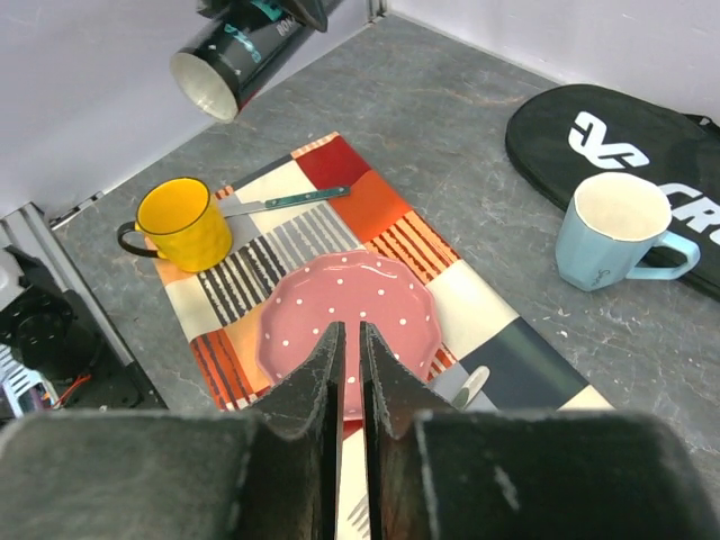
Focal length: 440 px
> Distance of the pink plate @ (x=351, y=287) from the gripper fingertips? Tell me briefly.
About 35.7cm.
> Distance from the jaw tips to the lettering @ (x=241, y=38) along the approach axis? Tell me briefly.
Estimated 29.6cm.
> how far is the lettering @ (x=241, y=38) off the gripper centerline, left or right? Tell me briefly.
9.2cm left or so.
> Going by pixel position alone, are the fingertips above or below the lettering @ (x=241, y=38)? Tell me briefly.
In the photo, the fingertips are below the lettering @ (x=241, y=38).
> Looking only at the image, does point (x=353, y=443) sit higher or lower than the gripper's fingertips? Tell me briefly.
In the image, point (x=353, y=443) appears lower than the gripper's fingertips.
